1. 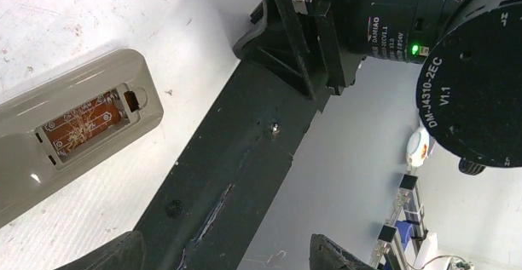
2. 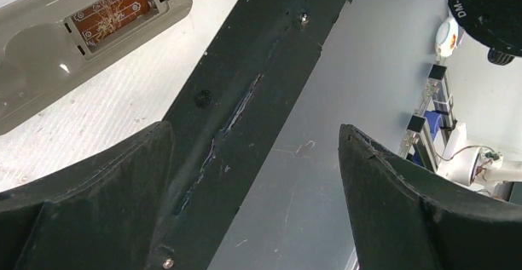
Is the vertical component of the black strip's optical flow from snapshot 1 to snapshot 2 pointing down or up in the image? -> Up
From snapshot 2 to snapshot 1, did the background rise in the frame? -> No
